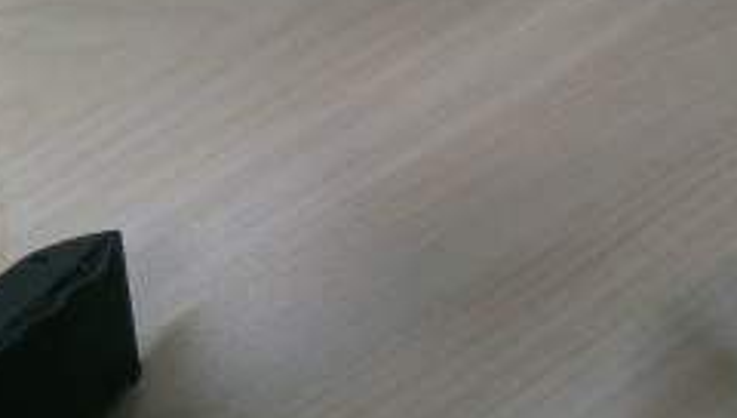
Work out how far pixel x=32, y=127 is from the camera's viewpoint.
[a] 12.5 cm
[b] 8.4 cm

a

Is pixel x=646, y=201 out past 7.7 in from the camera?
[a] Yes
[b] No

b

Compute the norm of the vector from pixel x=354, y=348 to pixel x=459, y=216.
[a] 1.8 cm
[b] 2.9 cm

b

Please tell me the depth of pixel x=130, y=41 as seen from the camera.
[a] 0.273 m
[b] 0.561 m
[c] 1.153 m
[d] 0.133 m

d

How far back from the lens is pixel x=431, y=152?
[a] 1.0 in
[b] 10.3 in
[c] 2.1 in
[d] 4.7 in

d

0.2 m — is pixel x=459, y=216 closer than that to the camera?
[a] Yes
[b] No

a

